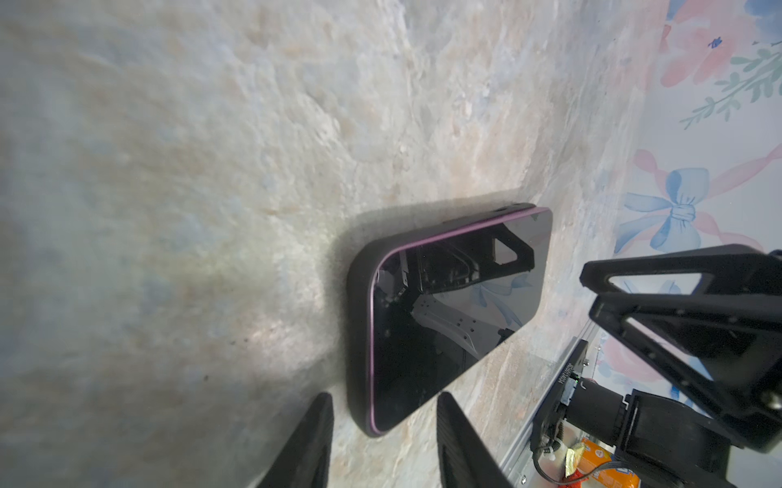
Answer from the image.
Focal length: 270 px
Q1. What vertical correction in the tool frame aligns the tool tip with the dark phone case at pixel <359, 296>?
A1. Move the gripper 3.6 centimeters up.

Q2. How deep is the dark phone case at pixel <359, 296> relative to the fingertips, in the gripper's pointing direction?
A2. Around 1.1 centimeters forward.

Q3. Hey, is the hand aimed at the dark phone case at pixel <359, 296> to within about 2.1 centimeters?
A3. nope

